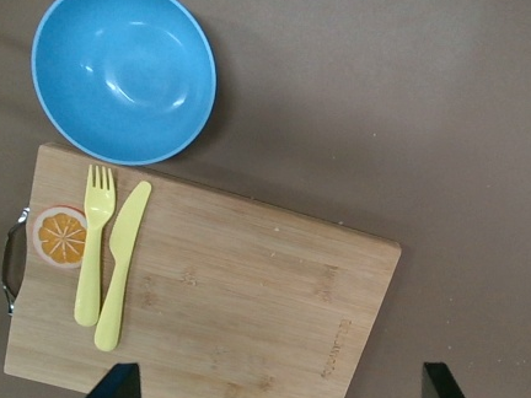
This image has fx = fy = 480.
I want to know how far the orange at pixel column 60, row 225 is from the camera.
0.417 meters
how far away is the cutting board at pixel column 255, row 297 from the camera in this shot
0.445 meters
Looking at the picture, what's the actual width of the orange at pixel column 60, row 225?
0.046 meters
